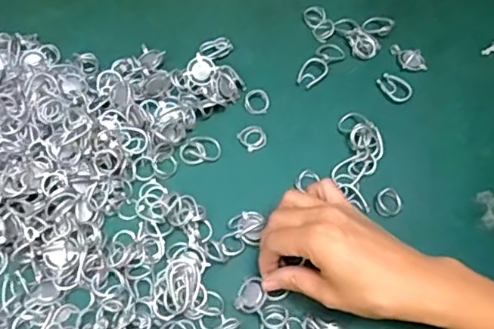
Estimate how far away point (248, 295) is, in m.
0.409
